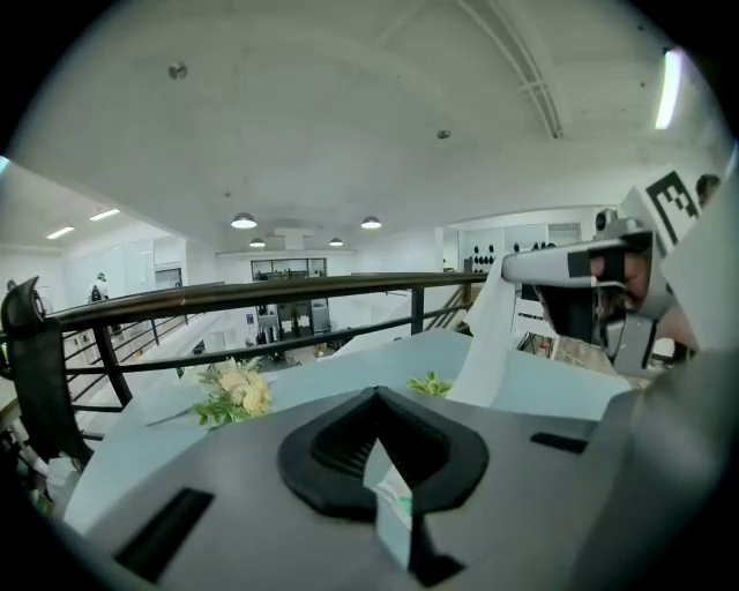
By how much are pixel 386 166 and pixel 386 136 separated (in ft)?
2.902

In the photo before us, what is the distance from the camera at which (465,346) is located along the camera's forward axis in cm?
60.4

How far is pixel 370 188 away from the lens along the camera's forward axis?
423.9 centimetres

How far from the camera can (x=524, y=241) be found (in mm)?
3595

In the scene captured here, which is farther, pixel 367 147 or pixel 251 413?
pixel 367 147

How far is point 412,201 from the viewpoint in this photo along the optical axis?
13.305 ft

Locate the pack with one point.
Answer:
(401, 499)

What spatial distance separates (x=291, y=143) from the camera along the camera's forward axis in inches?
93.76

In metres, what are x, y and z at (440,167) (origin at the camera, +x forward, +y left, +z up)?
(3.004, -1.407, 2.725)

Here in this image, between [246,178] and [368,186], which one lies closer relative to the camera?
[246,178]

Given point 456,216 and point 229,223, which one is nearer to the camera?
point 456,216

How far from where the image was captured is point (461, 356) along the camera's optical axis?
534mm

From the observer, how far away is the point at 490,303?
15.6 centimetres

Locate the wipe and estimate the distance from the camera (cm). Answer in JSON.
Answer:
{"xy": [494, 335], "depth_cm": 16.2}

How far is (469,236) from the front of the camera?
15.906 feet

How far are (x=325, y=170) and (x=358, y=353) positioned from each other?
4.264 metres

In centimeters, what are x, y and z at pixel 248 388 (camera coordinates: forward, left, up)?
(27.1, 23.9, -17.5)

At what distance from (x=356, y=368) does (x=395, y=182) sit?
4.774 meters

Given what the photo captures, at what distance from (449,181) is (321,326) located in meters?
6.978
